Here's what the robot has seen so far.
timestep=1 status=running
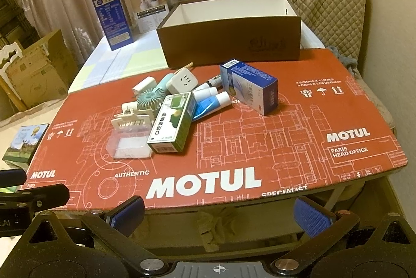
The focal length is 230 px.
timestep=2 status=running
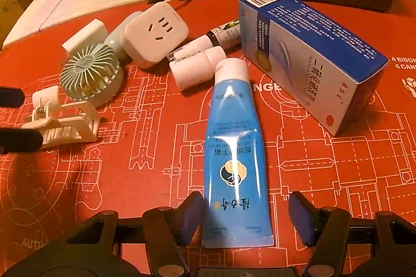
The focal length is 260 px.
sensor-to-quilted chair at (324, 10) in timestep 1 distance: 79.5 centimetres
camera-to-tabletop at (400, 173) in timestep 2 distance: 17.1 centimetres
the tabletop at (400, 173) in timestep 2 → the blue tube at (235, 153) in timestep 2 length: 12.9 centimetres
